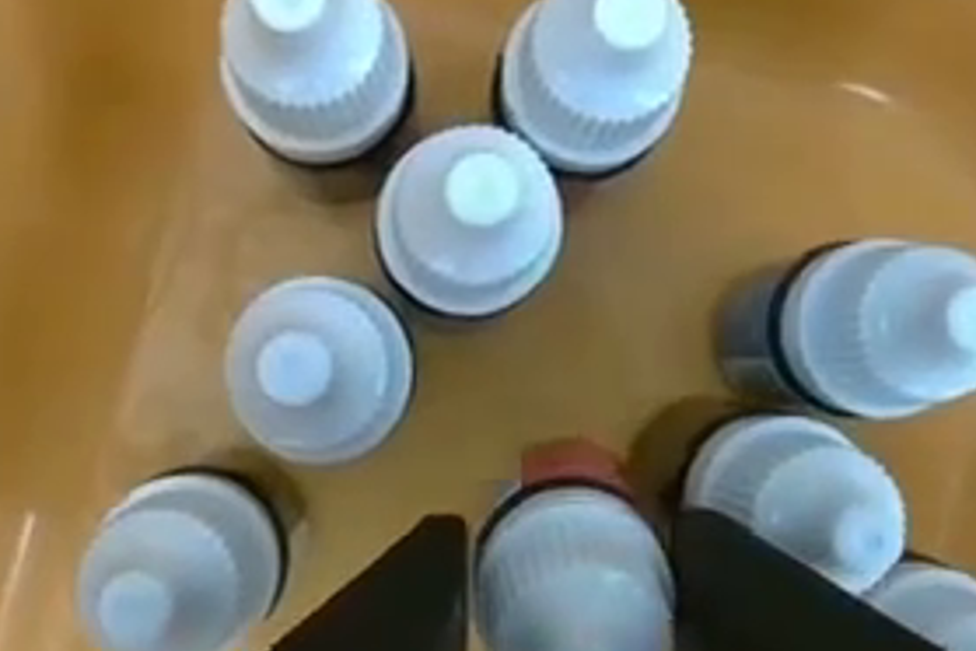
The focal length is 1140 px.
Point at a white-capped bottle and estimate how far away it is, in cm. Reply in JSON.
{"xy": [865, 330], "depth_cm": 10.7}
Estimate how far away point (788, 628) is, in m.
0.079
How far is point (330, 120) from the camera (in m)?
0.105
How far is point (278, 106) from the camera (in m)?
0.102
